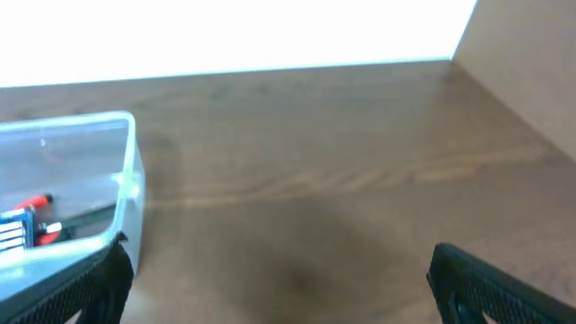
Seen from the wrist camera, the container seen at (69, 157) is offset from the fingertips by 27.4 cm left.
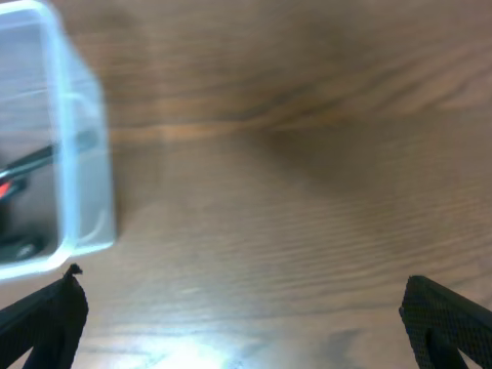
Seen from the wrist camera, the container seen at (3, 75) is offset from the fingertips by 23.8 cm left.
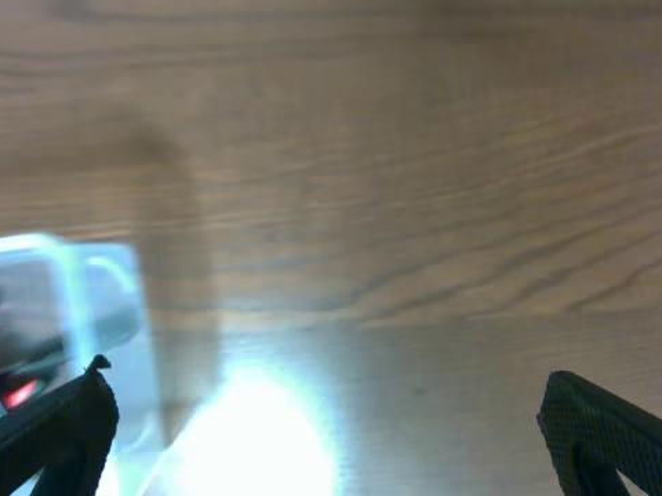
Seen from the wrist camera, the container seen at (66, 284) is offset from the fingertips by 19.1 cm left.
